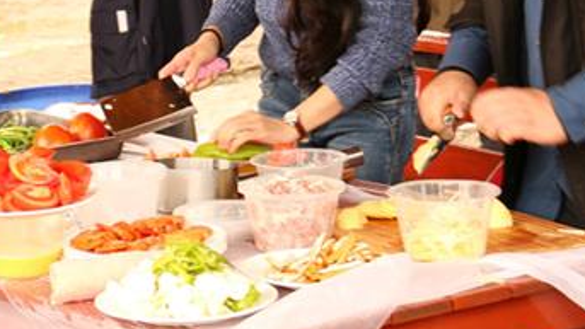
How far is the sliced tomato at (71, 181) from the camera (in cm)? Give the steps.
Edges: (73, 161), (73, 201)
Actual size ≈ 6.5 cm
Size in the image = 201 - 161 = 40 px
Focal length ≈ 1470 px
Depth = focal length · actual size / size in the image = 1470 · 6.5 / 40 = 238.9 cm
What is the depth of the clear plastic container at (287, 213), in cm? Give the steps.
Edges: (242, 189), (344, 189)
Actual size ≈ 16.2 cm
Size in the image = 344 - 242 = 102 px
Depth = focal length · actual size / size in the image = 1470 · 16.2 / 102 = 233.5 cm
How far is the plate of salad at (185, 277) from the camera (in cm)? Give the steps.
Edges: (96, 297), (276, 295)
Actual size ≈ 25.2 cm
Size in the image = √((276 - 96)² + (297 - 295)²) = 180 px
Depth = focal length · actual size / size in the image = 1470 · 25.2 / 180 = 205.8 cm
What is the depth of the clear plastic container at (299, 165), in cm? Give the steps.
Edges: (251, 160), (346, 164)
Actual size ≈ 16.3 cm
Size in the image = √((346 - 251)² + (164 - 160)²) = 95 px
Depth = focal length · actual size / size in the image = 1470 · 16.3 / 95 = 252.2 cm
